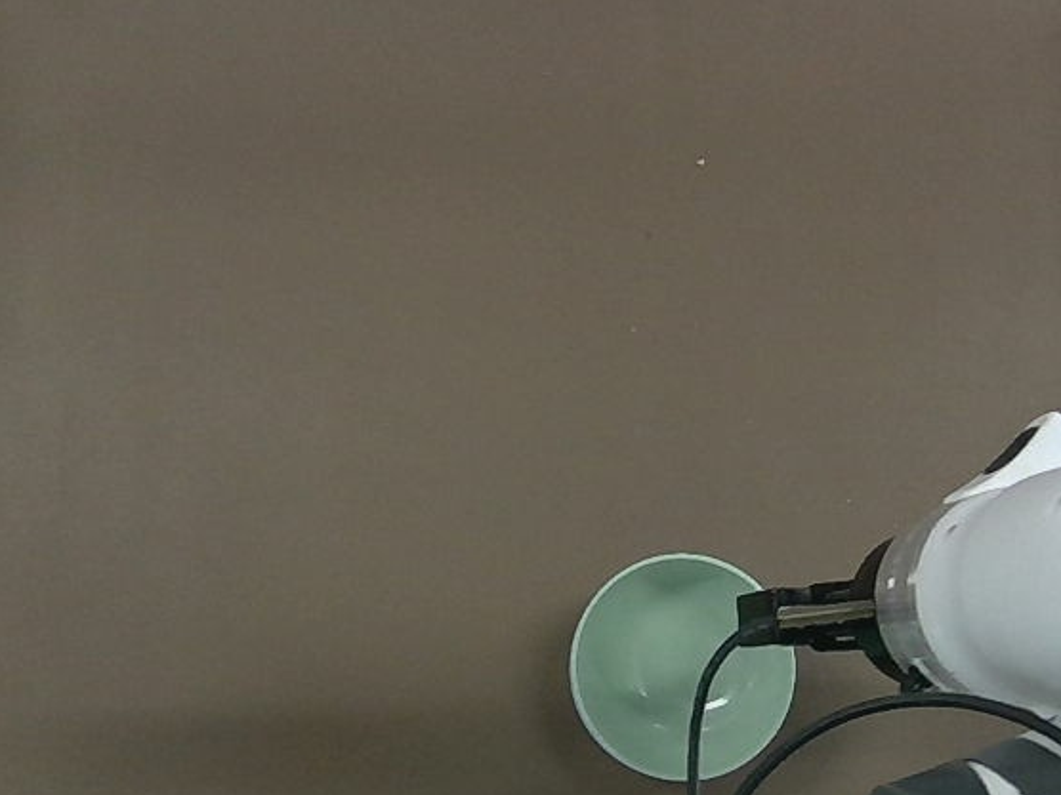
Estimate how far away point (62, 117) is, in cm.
88.9
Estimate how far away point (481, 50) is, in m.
0.89
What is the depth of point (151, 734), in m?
0.84
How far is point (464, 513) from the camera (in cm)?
85.6
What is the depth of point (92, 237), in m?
0.88
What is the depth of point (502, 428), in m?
0.87
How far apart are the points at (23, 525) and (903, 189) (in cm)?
62.3
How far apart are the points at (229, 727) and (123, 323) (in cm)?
27.9
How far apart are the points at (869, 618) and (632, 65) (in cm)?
47.8
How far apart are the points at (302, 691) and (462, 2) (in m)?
0.48
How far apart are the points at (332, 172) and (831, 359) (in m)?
0.36
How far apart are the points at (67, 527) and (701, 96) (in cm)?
51.0
